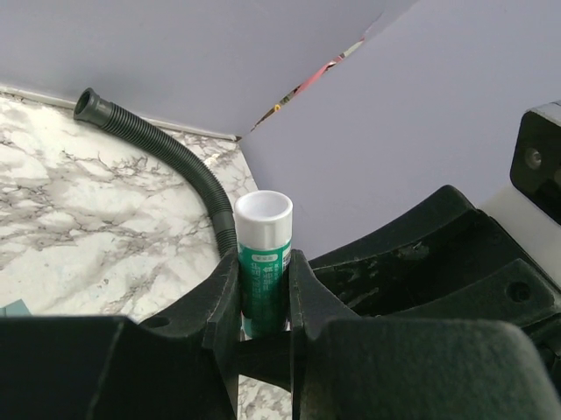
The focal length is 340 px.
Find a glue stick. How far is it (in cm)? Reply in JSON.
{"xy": [261, 212], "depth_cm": 11.2}
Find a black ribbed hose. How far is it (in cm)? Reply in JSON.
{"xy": [94, 109], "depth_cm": 53.5}
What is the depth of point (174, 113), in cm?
72.1
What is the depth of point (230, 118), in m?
0.844
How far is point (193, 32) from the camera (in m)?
0.555
